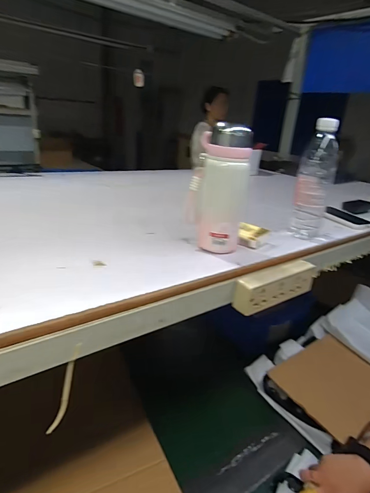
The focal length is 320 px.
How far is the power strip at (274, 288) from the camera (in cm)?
52.2
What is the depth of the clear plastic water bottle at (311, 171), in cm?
63.0
